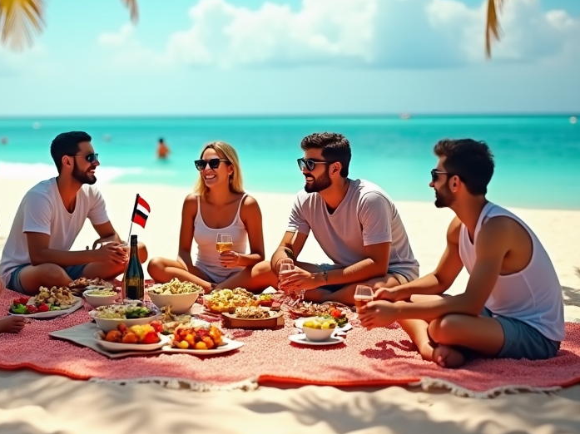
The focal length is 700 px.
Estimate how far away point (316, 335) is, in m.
4.840
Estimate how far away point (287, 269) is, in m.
5.617
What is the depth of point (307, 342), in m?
4.891
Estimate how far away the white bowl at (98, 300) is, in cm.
568.0
